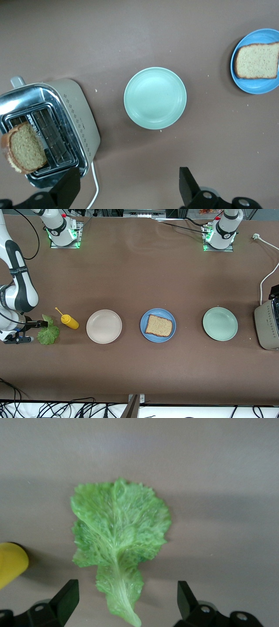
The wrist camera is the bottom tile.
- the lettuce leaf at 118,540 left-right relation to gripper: left
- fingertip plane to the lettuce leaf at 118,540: 3 centimeters
